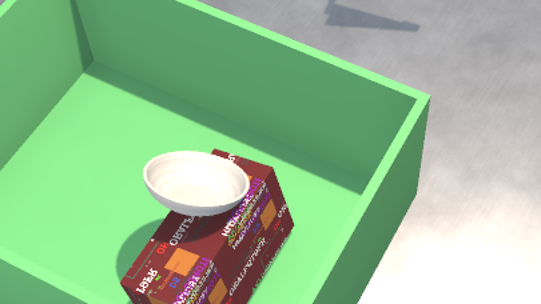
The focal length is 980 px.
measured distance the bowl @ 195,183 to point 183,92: 0.192 meters.
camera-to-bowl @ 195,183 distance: 0.895 meters.
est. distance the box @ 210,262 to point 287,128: 0.212 meters.
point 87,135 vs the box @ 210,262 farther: Point 87,135.
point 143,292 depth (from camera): 0.843 meters.
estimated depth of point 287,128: 1.008 meters.
